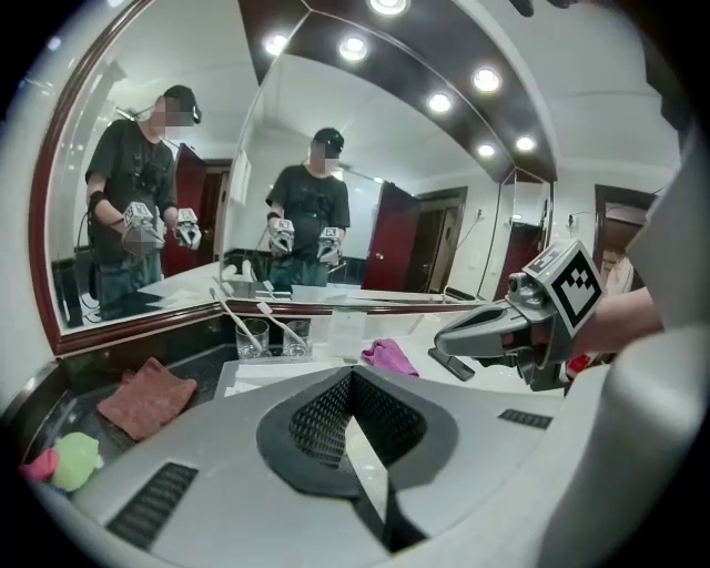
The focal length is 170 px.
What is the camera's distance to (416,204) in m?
1.934

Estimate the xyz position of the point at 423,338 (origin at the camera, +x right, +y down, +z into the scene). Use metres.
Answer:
(0.280, 0.223, 0.591)

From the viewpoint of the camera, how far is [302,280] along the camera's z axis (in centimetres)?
106.3

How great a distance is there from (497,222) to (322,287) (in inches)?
61.31

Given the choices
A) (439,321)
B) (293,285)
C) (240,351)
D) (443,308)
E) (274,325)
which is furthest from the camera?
(293,285)

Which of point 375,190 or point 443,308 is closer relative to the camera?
point 443,308

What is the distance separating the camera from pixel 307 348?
42.4cm

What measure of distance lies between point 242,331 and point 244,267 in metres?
1.040

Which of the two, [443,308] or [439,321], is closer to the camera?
[439,321]

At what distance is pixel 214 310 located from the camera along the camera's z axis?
1.086 feet

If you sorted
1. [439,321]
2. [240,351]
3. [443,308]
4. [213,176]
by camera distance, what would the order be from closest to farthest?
[240,351], [439,321], [443,308], [213,176]

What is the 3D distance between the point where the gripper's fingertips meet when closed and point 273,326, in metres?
0.377

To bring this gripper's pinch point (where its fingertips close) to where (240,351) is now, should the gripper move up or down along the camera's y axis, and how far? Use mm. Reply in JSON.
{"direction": "down", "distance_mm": 109}

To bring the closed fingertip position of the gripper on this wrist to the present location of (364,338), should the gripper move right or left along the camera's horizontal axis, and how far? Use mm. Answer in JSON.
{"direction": "right", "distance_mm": 42}

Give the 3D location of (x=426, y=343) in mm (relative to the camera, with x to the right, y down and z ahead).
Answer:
(292, 240, 583)

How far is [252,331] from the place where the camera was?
14.44 inches

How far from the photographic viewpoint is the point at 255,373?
0.258 m

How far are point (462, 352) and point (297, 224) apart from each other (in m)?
1.037

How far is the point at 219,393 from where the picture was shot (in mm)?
214

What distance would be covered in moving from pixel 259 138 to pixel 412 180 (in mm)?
1837

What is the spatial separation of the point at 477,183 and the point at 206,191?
3.154m

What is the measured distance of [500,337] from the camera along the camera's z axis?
0.385 ft

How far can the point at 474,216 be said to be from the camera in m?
1.320

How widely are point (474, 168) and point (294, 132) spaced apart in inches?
71.71

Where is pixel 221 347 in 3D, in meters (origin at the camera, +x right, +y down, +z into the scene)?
(-0.336, 0.176, 0.358)

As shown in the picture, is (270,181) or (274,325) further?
(270,181)

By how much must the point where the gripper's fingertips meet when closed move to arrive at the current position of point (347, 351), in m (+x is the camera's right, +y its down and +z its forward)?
(-0.013, 0.137, 0.321)
